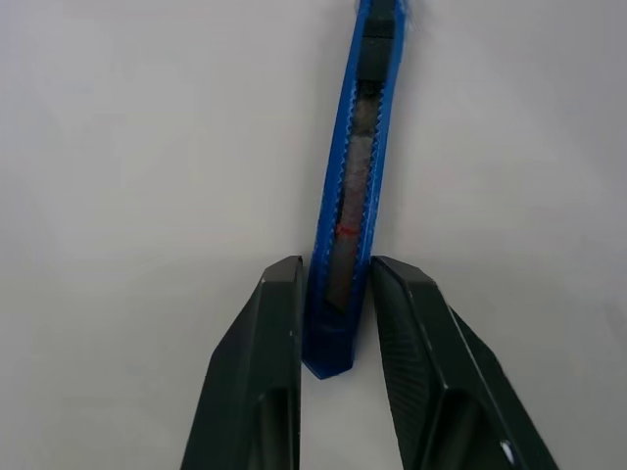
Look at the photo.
Prompt: The surface at (241, 117) or the surface at (260, 304), which one's closer? Use a full sentence.
Response: Checking the surface at (260, 304) against the surface at (241, 117), the one with less depth is the surface at (260, 304).

Prompt: What's the camera's distance to the surface at (580, 319)? In mm, please. Use a full sentence.
Response: From the viewpoint of this photo, the surface at (580, 319) is 91 mm away.

Prompt: distance the surface at (580, 319) and the blue cutter at (351, 207)
In mm, please. Use a full sentence.
Response: Going straight from the surface at (580, 319) to the blue cutter at (351, 207) covers 61 mm.

Prompt: What's the depth to the blue cutter at (351, 207)? In mm, please. Use a full sentence.
Response: In camera coordinates, the blue cutter at (351, 207) has a depth of 99 mm.

Prompt: Which of the two, the surface at (459, 261) or the surface at (219, 369), is further from the camera? Use a full sentence.
Response: Between the surface at (459, 261) and the surface at (219, 369), the greater distance from the camera belongs to the surface at (459, 261).

